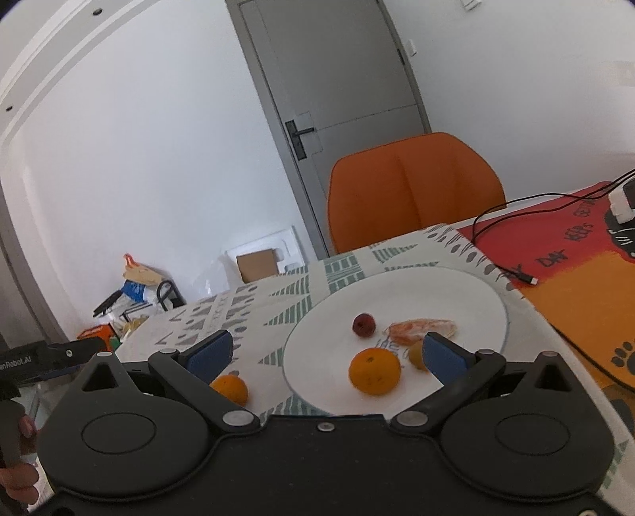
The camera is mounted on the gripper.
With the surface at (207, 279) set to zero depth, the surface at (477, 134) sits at -0.6 m.
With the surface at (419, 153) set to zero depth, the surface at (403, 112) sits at 0.8 m.
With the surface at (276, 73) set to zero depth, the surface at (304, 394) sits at -1.2 m.
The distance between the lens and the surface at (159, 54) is 1.3 m.
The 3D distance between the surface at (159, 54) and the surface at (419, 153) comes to 1.7 m.
